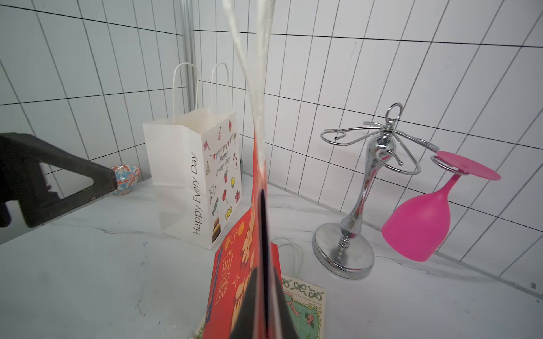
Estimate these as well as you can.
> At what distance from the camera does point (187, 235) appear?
45.9 cm or so.
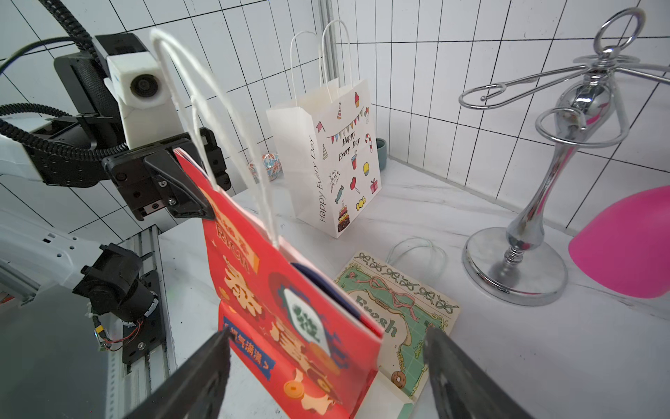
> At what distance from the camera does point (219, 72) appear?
63.9 cm or so.
